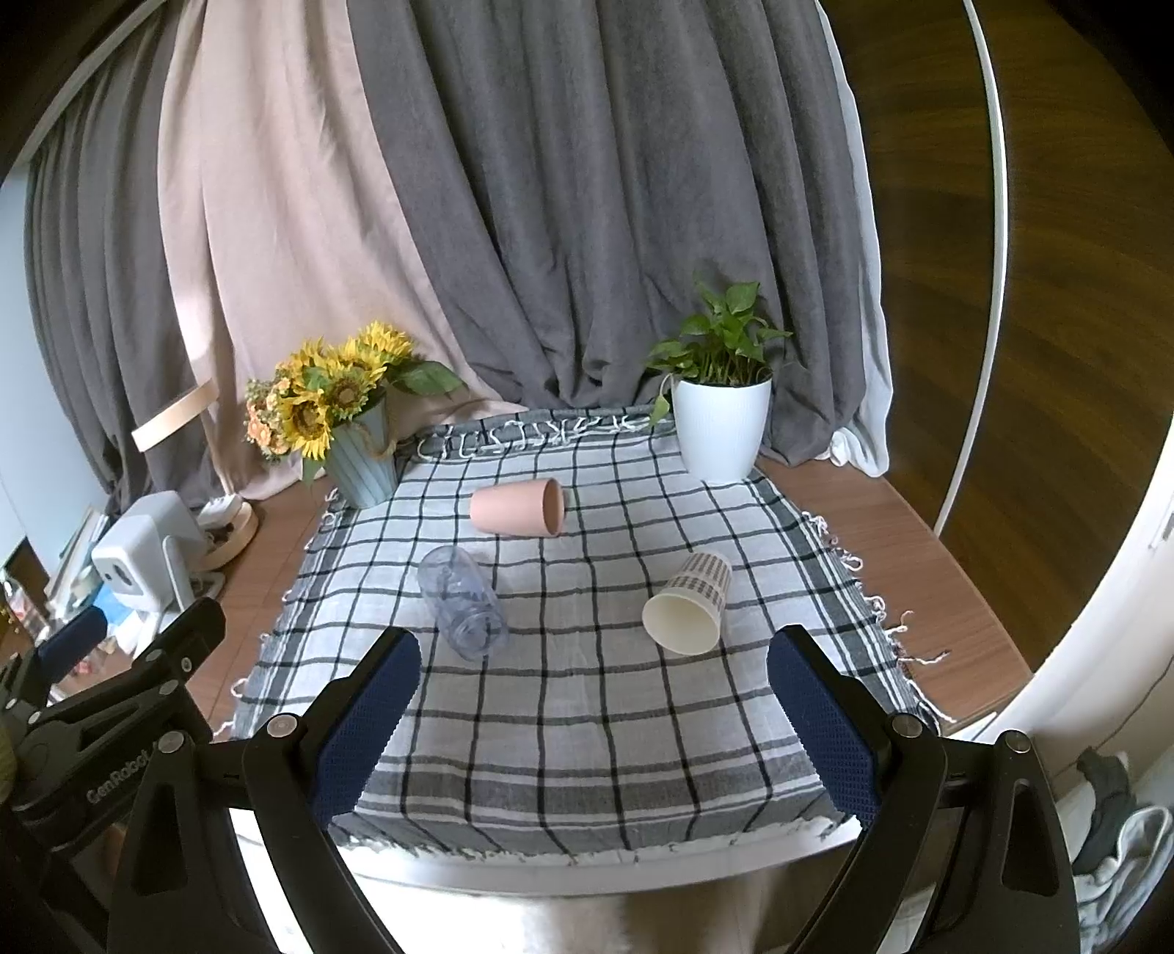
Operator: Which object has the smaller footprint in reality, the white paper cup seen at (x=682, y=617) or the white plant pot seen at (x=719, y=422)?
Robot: the white paper cup
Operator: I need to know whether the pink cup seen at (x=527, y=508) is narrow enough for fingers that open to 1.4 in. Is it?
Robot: nope
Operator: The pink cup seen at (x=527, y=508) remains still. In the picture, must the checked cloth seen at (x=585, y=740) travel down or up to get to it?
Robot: up
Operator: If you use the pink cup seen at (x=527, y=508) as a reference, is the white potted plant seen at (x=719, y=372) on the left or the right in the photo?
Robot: right
